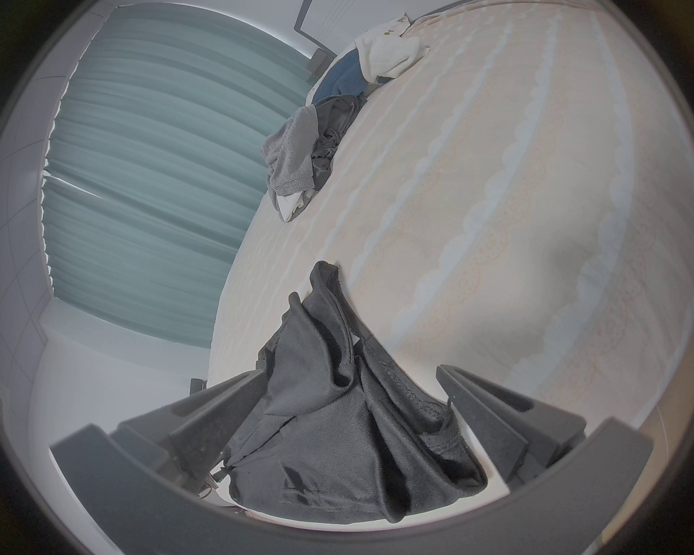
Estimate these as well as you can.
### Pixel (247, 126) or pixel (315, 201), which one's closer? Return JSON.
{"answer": "pixel (315, 201)"}

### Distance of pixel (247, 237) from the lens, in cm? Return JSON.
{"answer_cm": 105.2}

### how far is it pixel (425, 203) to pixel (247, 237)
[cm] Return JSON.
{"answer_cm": 115.0}

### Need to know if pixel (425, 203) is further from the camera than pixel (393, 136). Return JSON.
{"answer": false}

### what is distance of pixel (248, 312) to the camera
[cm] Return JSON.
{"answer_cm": 46.4}

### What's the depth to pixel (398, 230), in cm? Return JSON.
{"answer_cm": 15.4}

